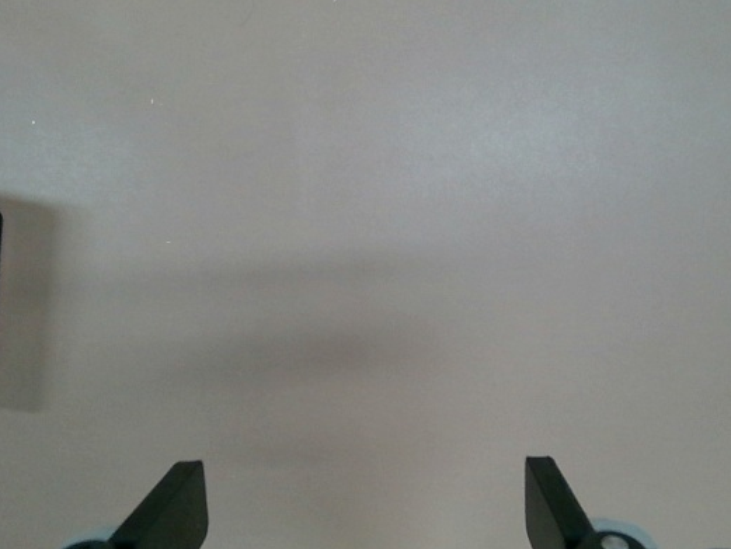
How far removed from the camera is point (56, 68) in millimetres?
616

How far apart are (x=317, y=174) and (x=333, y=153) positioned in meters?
0.03

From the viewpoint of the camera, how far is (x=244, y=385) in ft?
2.15

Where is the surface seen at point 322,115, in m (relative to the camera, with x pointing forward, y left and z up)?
(0.594, 0.047, 0.173)

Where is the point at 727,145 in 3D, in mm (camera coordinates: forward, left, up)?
(553, -389, 139)

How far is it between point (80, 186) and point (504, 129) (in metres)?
0.48

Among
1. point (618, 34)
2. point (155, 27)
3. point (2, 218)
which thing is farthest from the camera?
point (2, 218)

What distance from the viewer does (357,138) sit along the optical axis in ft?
1.95

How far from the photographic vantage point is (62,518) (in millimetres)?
711

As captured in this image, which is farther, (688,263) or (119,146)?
(119,146)

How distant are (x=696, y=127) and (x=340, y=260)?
0.41m

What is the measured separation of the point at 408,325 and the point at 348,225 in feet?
0.43

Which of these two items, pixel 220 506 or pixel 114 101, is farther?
pixel 220 506

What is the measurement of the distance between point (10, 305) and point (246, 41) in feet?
1.37

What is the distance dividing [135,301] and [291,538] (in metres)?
0.35

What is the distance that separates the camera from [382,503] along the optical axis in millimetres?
663

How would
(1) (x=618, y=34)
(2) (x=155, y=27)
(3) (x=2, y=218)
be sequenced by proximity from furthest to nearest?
(3) (x=2, y=218)
(2) (x=155, y=27)
(1) (x=618, y=34)

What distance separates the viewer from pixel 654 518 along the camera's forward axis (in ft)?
2.06

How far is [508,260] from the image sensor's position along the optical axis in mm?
598

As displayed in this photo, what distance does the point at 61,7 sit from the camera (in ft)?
1.98

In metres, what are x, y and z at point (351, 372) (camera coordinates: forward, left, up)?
(0.639, 0.016, -0.115)

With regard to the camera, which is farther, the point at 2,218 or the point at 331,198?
the point at 2,218

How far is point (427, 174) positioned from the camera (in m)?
0.59
